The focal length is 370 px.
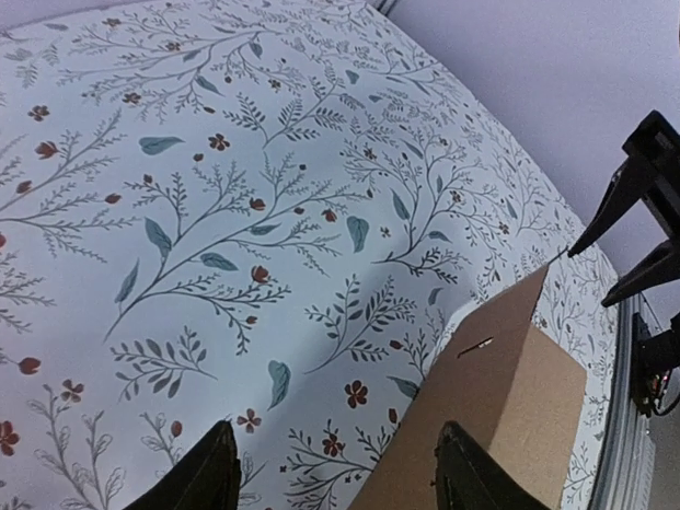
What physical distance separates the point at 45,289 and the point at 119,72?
19.2 centimetres

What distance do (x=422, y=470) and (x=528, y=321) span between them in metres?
0.096

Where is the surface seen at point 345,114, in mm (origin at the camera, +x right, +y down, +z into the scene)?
(6, -141, 355)

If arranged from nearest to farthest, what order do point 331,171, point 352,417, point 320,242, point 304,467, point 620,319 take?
point 304,467, point 352,417, point 320,242, point 331,171, point 620,319

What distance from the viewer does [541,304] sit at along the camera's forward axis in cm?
36.4

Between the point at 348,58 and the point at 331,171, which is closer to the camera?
the point at 331,171

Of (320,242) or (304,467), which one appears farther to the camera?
(320,242)

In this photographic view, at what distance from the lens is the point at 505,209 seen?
0.422 meters

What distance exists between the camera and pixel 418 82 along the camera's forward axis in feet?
1.595

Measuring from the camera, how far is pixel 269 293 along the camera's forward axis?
22.2 cm

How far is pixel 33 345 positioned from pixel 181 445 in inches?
3.58

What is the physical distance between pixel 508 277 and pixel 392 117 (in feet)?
0.702

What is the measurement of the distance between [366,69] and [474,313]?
0.332 meters

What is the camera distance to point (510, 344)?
0.595 ft

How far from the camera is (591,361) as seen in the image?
1.217ft

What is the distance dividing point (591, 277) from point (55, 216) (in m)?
0.628

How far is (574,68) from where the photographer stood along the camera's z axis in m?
0.494

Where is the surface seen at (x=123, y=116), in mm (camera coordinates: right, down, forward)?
(-158, -101, 228)

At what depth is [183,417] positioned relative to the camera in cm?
16.3

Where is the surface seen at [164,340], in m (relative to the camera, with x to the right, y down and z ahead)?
(-0.092, 0.045, 0.178)

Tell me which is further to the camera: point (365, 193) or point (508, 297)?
point (365, 193)

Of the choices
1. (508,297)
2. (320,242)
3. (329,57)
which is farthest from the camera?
(329,57)

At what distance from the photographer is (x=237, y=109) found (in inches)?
11.22
